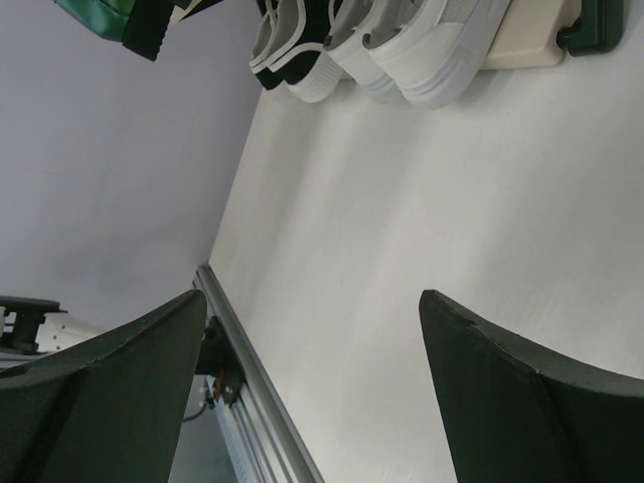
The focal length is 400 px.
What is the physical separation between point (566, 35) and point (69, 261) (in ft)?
3.012

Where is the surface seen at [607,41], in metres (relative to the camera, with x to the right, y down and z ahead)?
(0.187, -0.133, 0.255)

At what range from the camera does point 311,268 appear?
0.532 m

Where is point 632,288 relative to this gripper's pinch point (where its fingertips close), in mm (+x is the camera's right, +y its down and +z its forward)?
(187, 5, 81)

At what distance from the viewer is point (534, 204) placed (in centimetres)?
28.9

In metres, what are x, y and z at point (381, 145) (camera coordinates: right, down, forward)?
(0.069, -0.114, 0.452)

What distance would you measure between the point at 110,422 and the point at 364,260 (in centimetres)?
37.4

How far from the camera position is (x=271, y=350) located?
0.586m

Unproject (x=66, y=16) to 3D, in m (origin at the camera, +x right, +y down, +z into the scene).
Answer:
(-0.441, -0.395, 0.674)

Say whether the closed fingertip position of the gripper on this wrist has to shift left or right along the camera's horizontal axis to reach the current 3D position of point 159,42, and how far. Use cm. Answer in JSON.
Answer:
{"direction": "left", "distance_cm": 16.0}

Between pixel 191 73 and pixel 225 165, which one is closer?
pixel 191 73

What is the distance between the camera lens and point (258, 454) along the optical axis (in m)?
0.561

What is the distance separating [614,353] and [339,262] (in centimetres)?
29.5

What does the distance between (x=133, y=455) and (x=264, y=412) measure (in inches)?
20.22

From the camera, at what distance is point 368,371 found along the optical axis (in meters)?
0.404

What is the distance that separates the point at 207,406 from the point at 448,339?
28.75 inches

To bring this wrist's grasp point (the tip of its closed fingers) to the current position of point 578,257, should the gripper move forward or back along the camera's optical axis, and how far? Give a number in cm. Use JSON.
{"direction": "forward", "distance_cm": 10.9}

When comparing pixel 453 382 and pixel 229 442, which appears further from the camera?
pixel 229 442

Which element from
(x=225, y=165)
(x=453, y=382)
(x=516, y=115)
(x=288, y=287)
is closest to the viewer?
(x=453, y=382)

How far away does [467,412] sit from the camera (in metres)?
0.103

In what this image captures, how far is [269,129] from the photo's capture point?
2.449ft

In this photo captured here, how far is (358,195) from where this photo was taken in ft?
1.550

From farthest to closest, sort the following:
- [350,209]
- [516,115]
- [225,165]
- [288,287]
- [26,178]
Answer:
1. [225,165]
2. [26,178]
3. [288,287]
4. [350,209]
5. [516,115]

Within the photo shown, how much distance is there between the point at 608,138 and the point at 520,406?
25.3cm

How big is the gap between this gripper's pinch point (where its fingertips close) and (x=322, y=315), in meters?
0.349

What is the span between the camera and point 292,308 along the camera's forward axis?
21.91 inches
